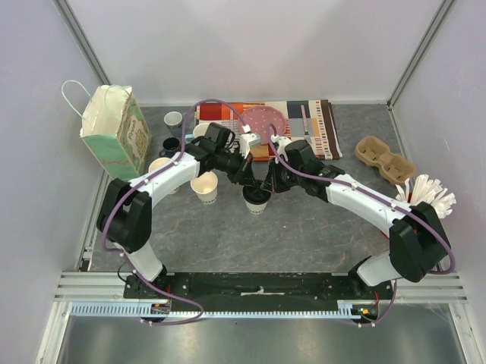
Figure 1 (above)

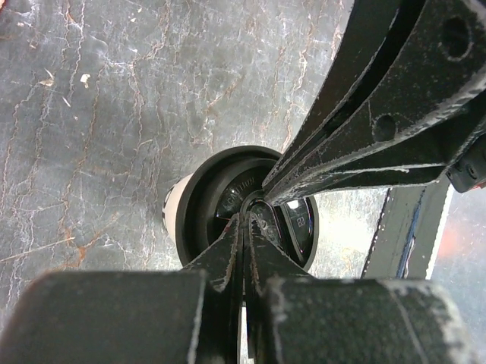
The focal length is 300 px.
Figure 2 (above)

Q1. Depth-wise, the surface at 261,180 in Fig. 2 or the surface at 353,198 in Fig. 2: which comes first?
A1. surface at 261,180 in Fig. 2

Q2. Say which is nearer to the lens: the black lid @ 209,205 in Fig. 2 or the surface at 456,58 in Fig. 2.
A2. surface at 456,58 in Fig. 2

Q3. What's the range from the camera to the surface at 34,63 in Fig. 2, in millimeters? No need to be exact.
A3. 214

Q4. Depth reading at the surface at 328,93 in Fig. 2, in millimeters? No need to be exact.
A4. 108

